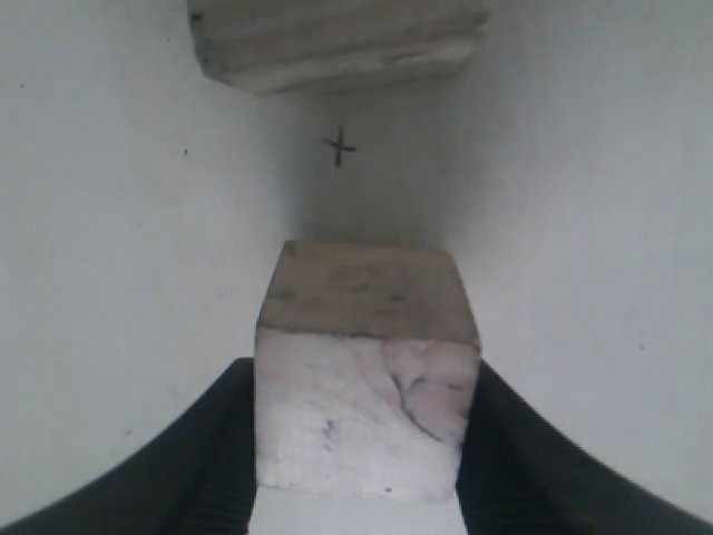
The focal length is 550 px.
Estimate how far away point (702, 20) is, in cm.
12.9
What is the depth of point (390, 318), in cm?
10.0
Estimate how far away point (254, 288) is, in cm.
15.8
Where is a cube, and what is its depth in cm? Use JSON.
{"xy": [368, 346], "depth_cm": 9.4}
